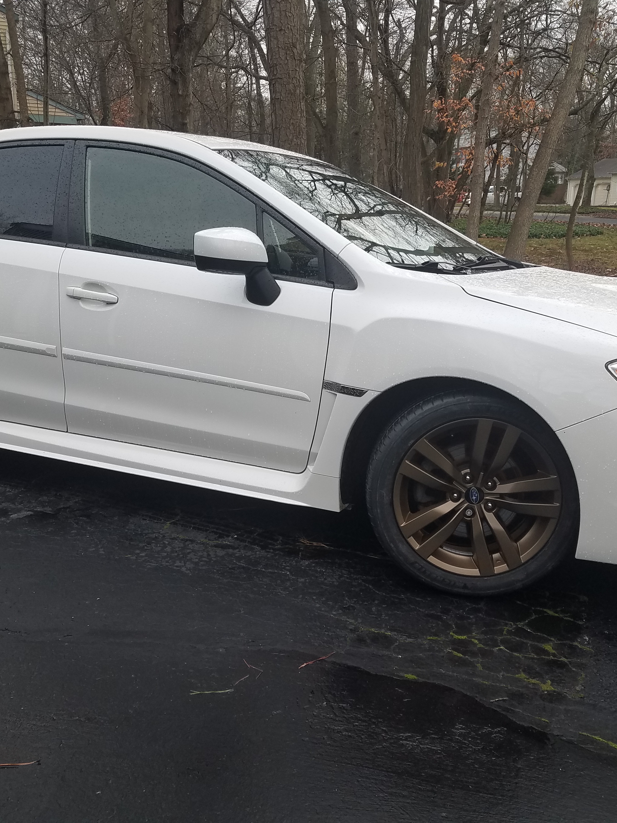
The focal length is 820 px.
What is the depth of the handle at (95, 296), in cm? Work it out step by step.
Edge pixels: (66, 291), (118, 300)
Actual span ≈ 19.0 cm
Apparent span = √((118 - 66)² + (300 - 291)²) = 53 px
Depth = focal length × actual span / apparent span = 820 × 19.0 / 53 = 294.0 cm
